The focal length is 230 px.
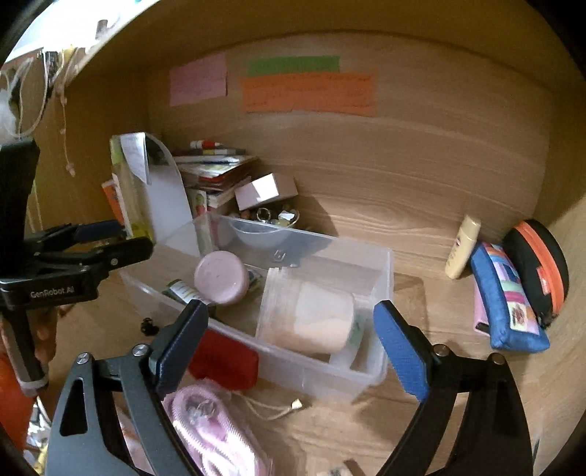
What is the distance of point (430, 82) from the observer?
7.97 inches

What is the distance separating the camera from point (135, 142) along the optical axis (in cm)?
22.8

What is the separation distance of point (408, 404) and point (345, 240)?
0.193 metres

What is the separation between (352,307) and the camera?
0.157 m

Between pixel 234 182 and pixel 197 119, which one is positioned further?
pixel 197 119

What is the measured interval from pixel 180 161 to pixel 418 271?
420mm

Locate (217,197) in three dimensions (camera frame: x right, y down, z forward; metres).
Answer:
(-0.104, -0.066, 0.309)

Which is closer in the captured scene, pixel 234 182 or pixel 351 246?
pixel 351 246

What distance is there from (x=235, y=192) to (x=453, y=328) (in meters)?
0.363

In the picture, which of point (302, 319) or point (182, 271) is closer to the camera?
point (302, 319)

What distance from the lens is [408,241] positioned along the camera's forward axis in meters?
0.340

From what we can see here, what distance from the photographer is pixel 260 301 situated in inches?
10.84

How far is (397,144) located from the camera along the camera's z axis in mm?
273

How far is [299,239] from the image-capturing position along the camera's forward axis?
0.276 m

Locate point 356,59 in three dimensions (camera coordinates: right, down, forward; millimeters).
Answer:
(93, -254, 224)

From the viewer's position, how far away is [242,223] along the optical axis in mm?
298

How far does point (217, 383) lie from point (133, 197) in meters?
0.332

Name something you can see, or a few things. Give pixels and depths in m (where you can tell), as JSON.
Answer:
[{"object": "clear plastic bin", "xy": [385, 278]}, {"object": "bench", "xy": [381, 418], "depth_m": 0.146}, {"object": "blue patchwork pencil case", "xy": [507, 300]}, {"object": "orange zip", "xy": [546, 264]}, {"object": "red pouch", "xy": [223, 361], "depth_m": 0.155}, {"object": "pink-lidded jar", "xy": [222, 273], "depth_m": 0.237}]
